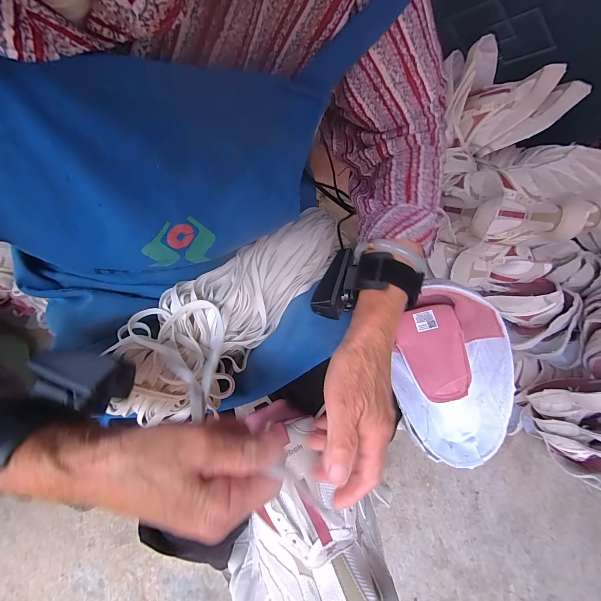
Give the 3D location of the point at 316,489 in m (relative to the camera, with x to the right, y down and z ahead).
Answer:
(0.016, 0.180, 0.289)

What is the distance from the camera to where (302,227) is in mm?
384

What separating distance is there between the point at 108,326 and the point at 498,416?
17.62 inches

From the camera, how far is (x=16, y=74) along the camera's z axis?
14.6 cm

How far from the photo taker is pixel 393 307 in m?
0.245

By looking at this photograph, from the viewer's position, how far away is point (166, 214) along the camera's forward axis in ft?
0.834

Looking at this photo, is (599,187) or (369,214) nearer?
(369,214)

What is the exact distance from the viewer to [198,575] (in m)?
0.628

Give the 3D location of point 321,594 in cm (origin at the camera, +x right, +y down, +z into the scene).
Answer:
(1.8, 25.0, 25.7)

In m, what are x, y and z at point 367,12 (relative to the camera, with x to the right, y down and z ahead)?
(0.044, -0.190, 0.200)

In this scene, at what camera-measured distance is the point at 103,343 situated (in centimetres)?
32.1

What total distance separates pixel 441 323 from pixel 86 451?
38.9 centimetres

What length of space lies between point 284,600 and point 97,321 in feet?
1.122

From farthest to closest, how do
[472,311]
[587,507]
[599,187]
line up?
1. [587,507]
2. [599,187]
3. [472,311]

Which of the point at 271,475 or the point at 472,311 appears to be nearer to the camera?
the point at 271,475

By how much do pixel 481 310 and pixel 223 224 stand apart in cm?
29.9

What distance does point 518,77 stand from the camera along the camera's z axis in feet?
2.028

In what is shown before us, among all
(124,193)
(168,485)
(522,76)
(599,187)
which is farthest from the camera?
(522,76)

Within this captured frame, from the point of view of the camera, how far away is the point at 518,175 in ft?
1.835

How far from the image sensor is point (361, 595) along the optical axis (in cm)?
24.6

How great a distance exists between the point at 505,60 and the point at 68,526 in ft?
4.382

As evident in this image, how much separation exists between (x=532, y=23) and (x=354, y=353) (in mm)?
753

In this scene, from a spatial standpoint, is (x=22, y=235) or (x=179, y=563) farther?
(x=179, y=563)
